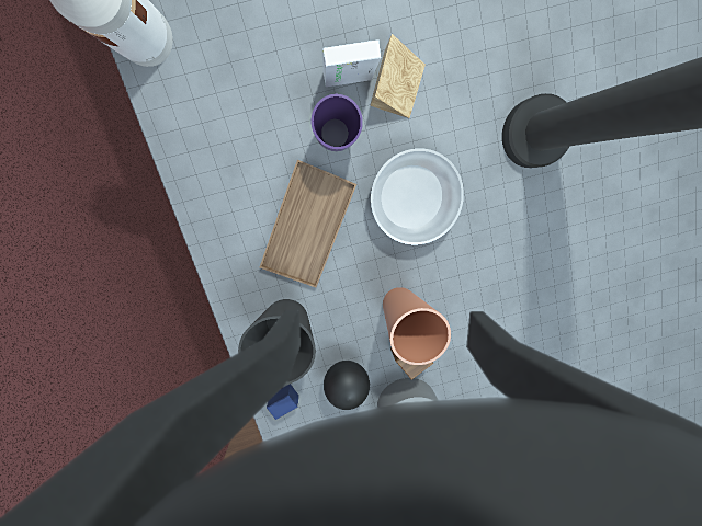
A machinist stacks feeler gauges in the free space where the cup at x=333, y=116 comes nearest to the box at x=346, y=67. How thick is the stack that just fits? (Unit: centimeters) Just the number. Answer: 3
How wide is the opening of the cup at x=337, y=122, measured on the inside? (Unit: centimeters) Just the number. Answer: 5
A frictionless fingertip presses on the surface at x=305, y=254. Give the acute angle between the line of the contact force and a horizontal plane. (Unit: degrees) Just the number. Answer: 90
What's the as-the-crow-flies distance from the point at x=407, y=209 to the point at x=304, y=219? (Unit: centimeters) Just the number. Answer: 14
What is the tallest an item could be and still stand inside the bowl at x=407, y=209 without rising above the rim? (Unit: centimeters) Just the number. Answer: 3
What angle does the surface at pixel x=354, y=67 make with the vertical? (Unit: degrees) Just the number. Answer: 0
